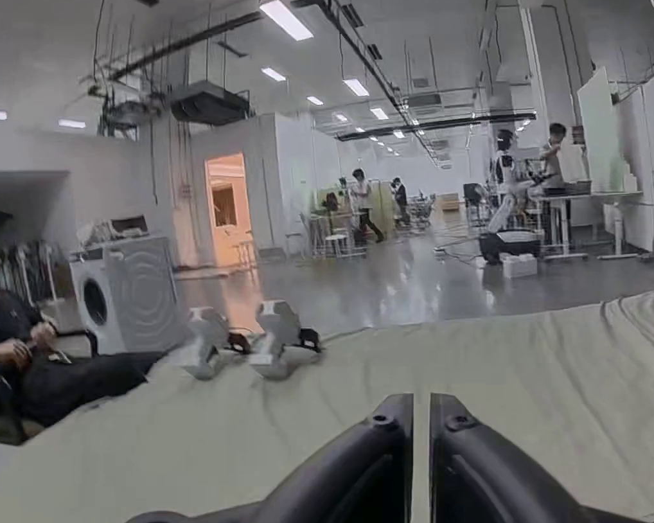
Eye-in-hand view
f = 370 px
Range to the spot at (523, 90)? Use m. Somewhere near 5.96 metres.
Which is closer to the camera if you compare the spot at (473, 160) and the spot at (347, 108)? The nearer one is the spot at (473, 160).
Range to the spot at (577, 209)? Use m. Maybe 4.32 metres.
how far away is the spot at (345, 288) from the spot at (347, 108)
Use m. Just about 4.80 metres.
distance the spot at (146, 173) and the spot at (308, 124)
Use m. approx 3.57 metres
Depth estimate for the spot at (308, 124), please. Use m. The spot at (308, 124) sits about 7.53 metres away.
What's the depth to the spot at (345, 288)? Use m. It's 4.15 metres away.
Need depth of the spot at (146, 173) from the camera. Use m. Approximately 6.99 metres.
